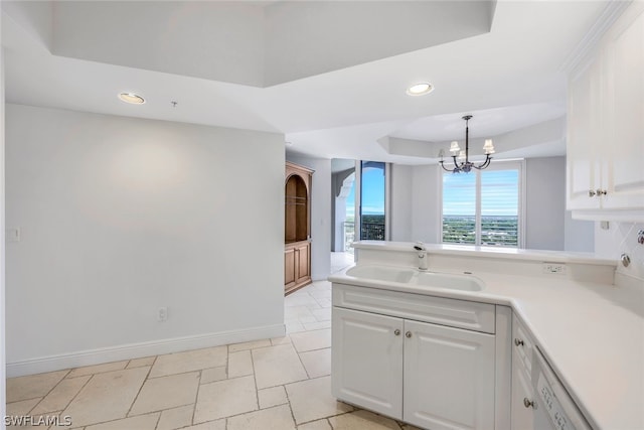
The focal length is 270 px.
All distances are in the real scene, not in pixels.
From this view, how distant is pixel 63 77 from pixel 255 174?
156 centimetres

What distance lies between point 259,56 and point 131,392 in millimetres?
2615

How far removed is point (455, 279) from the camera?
1.97m

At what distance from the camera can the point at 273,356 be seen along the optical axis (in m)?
2.58

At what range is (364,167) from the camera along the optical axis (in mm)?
5914

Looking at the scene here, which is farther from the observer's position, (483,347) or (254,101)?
(254,101)

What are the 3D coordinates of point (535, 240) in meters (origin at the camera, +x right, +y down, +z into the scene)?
(3.93, 0.46, 5.05)

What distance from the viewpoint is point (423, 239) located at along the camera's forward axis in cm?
590

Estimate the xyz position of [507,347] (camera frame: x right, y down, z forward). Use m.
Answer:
(0.94, 0.67, 1.38)

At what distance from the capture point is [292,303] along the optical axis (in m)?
4.05

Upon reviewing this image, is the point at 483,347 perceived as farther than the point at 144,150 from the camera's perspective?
No

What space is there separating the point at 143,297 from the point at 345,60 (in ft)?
8.72

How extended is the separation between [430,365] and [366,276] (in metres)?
0.80

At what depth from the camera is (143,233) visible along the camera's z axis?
8.41 ft

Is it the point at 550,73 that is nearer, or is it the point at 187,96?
the point at 550,73

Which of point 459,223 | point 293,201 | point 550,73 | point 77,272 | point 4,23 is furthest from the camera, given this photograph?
point 459,223

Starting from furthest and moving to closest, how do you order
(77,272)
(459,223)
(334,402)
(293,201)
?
1. (459,223)
2. (293,201)
3. (77,272)
4. (334,402)

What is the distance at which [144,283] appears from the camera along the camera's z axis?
8.47ft

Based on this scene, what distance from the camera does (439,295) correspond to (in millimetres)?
1518

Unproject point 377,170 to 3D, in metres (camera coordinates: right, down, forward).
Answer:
(1.21, -0.96, 5.93)

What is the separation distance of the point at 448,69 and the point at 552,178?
469 centimetres

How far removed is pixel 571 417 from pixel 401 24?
1763mm

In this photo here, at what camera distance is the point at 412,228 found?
602cm
